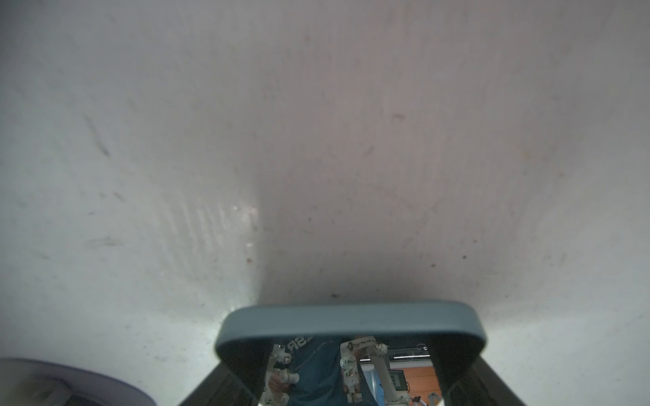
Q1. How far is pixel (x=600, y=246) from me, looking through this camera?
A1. 72mm

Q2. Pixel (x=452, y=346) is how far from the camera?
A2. 68mm

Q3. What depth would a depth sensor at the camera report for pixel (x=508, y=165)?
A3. 58mm

